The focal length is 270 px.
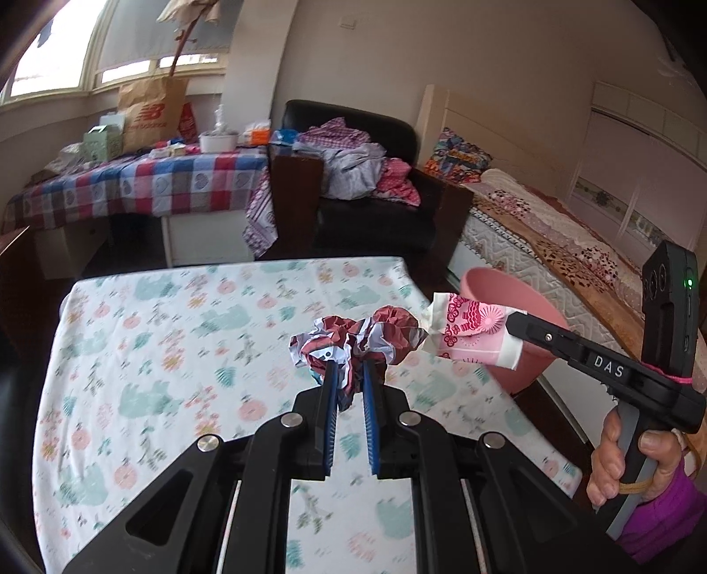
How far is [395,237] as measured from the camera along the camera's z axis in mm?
1118

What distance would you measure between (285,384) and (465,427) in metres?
0.182

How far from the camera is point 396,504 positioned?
16.5cm

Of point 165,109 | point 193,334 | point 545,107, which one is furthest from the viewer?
point 545,107

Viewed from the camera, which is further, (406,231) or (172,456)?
(406,231)

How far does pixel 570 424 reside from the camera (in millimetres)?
777

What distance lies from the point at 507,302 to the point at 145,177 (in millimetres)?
1115

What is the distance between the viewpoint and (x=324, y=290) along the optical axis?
0.366 m

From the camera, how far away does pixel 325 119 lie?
1.191m

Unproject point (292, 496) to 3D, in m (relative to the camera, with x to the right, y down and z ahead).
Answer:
(-0.043, 0.144, 0.159)

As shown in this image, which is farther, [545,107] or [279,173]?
[545,107]

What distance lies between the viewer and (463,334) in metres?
0.205

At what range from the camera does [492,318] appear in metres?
0.199

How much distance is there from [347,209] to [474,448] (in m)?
1.041

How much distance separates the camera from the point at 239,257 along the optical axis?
104.9cm

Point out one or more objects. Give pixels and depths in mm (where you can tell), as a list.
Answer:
- floral cloth (154, 353): 221 mm
- checked cloth (146, 186): 682 mm
- white bowl (218, 141): 856 mm
- brown paper bag (150, 112)
- bed (552, 238): 1003 mm
- black armchair (376, 220): 1071 mm

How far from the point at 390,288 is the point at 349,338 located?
277mm

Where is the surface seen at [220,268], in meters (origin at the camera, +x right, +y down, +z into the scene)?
(-0.174, -0.042, 0.332)
